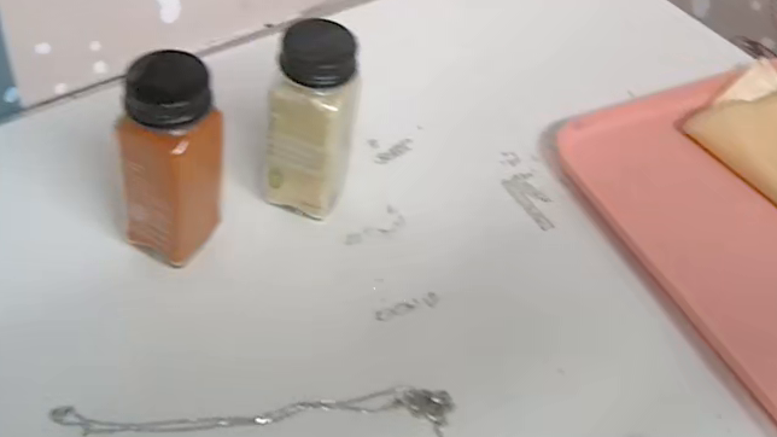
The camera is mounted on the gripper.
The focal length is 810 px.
Q1. Across the image, toward the orange spice jar at 174,167, which way does the pale spice jar at 313,130 need to go? Left or right?
A1. left

Q2. Is the pale spice jar at 313,130 thinner than 3 centimetres in width? (Y/N)
A2. N

